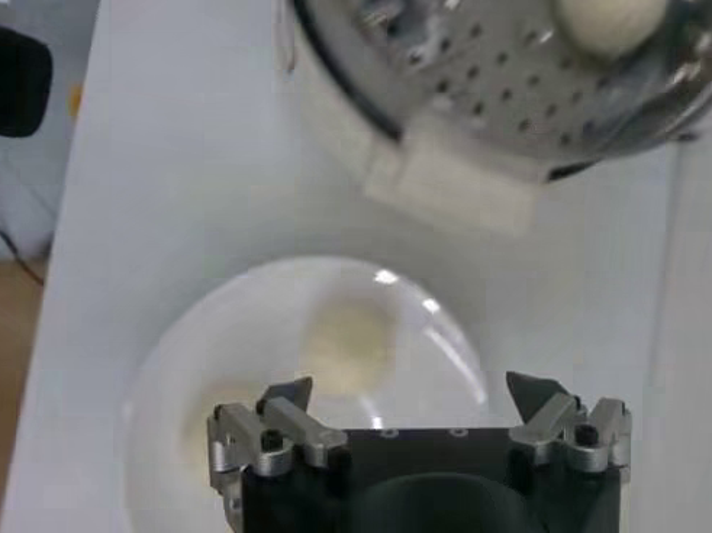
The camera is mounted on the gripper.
Work out how far the spot at (160, 119) is from the camera's viewpoint.

approximately 409 millimeters

I need the actual distance from the spot at (326, 109) to the steamer located at (505, 100), not the on-screen one.

approximately 121 millimeters

Compare the plate located at (183, 391) with the steamer located at (505, 100): which one is closer to the camera?

the steamer

